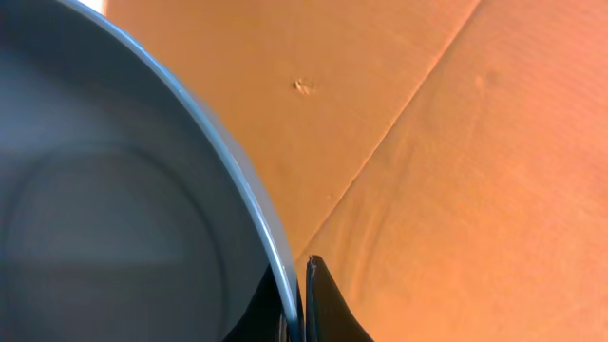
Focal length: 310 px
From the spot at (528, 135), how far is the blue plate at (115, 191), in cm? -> 34.6 cm.
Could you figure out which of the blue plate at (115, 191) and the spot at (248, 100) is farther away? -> The spot at (248, 100).
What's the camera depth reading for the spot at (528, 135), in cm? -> 29.7 cm.
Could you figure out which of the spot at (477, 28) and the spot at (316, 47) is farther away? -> The spot at (316, 47).
